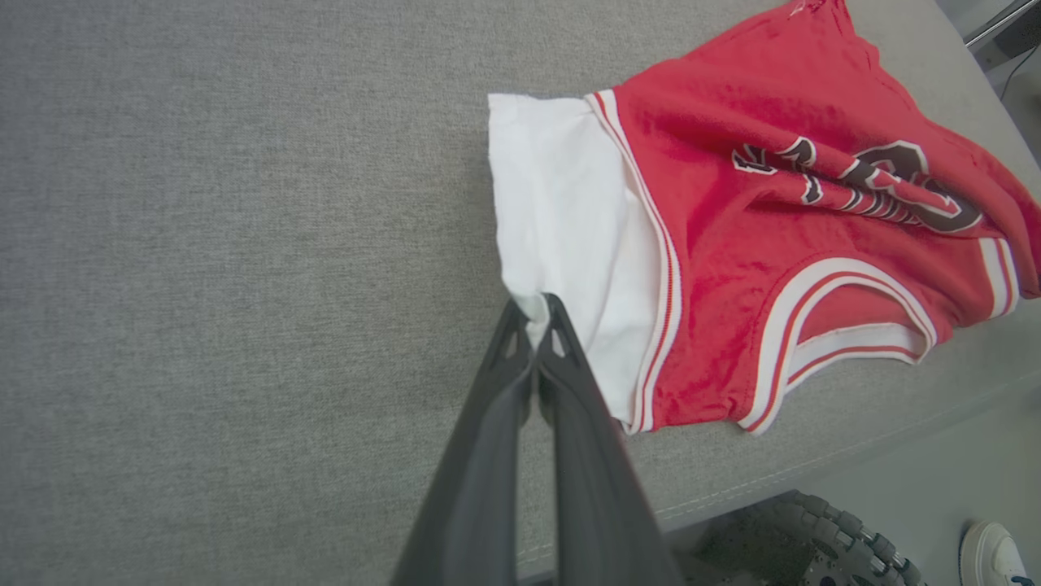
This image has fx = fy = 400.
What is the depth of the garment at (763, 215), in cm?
24.3
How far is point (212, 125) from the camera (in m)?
0.16
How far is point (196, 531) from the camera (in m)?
0.13
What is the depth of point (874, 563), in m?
0.38
